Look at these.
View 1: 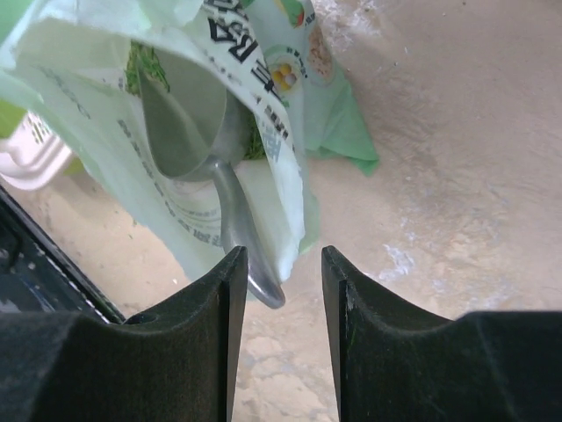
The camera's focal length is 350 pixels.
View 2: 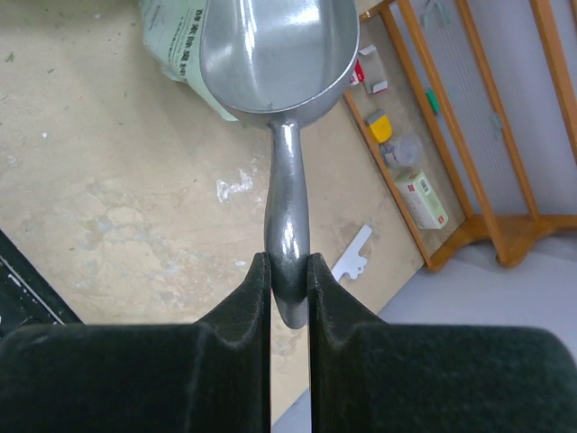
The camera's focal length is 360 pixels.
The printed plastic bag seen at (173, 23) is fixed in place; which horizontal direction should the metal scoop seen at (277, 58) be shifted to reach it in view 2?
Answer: Left.
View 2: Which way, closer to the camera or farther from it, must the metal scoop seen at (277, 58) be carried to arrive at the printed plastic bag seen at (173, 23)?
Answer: Farther.
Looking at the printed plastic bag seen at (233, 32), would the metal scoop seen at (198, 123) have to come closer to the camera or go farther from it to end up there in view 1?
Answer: Closer.
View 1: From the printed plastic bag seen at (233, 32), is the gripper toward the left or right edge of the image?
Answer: Right.
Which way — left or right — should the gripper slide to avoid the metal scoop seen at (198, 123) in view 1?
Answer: Right.
